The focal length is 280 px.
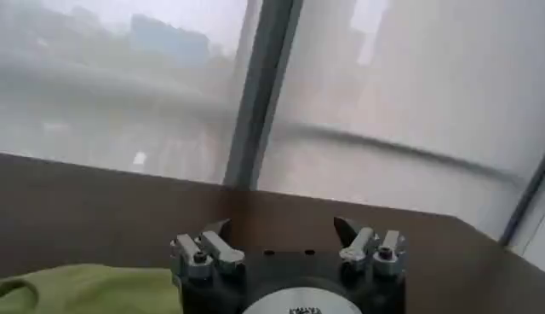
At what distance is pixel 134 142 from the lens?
28.71 inches

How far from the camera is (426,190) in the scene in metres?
1.011

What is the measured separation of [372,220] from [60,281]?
22.25 inches

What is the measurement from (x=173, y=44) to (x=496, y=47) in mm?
948

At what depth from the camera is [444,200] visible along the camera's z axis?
1.041 m

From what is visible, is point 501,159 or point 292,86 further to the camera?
point 501,159

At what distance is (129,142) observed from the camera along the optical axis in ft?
2.381

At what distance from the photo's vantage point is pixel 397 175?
0.963m

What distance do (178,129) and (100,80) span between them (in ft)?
0.688

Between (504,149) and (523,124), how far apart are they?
3.99 inches

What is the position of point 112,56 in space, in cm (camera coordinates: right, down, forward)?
(-36.8, -23.4, 65.1)

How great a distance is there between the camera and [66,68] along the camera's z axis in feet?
2.082

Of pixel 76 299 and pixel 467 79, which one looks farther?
pixel 467 79

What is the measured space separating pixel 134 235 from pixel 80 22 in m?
0.509

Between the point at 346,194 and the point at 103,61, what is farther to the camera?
the point at 346,194

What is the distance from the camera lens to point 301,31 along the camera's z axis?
2.447 ft

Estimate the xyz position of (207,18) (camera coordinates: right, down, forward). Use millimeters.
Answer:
(-152, -334, 673)

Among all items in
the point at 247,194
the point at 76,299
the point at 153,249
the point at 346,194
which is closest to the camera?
the point at 76,299

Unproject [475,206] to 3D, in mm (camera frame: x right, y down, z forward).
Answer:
(796, 189, 1082)

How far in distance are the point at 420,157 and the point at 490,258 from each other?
16.63 inches

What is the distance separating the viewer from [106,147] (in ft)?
2.341

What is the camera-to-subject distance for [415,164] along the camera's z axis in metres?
0.961

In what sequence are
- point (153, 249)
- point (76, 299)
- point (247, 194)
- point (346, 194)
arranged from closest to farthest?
point (76, 299)
point (153, 249)
point (247, 194)
point (346, 194)
